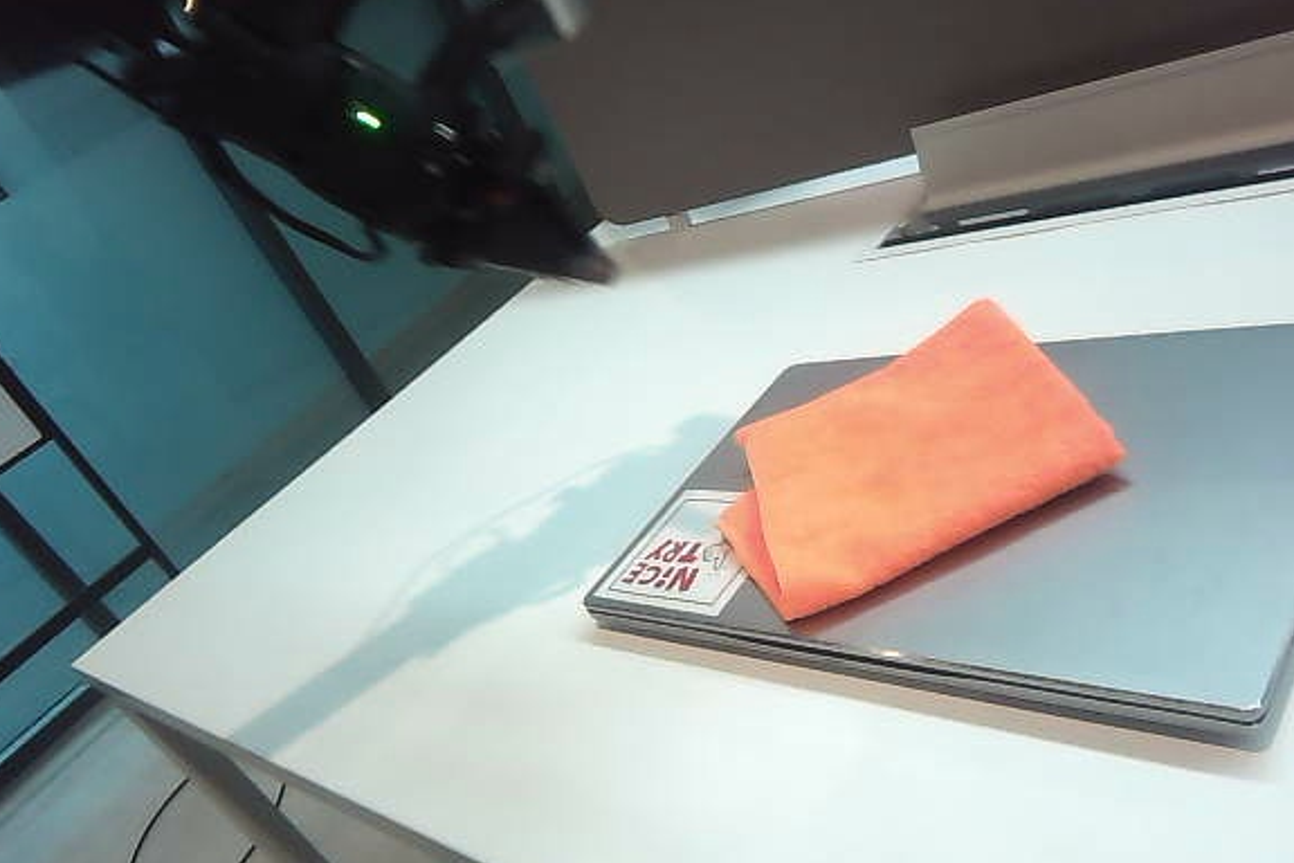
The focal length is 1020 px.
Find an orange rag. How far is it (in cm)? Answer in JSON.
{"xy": [926, 450], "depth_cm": 48.7}
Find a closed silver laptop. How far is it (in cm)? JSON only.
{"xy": [1151, 506], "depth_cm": 40.9}
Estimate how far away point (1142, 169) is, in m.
0.707
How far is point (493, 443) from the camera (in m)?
0.864
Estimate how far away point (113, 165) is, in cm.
287.3
